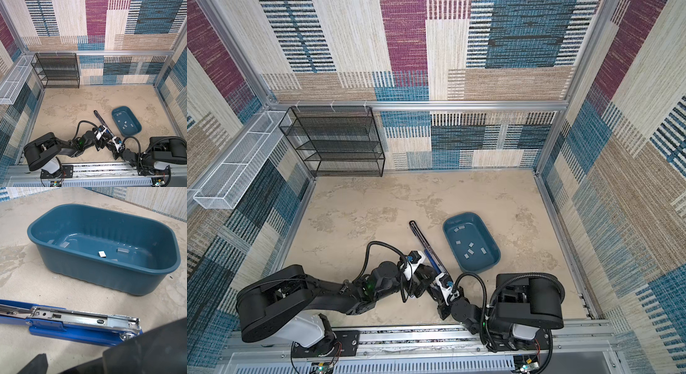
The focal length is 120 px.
fingertips to the teal tub at (x=93, y=275) along approach axis: 5.0 in
EE-frame vertical error the teal tub at (x=93, y=275): Up 0.8 in
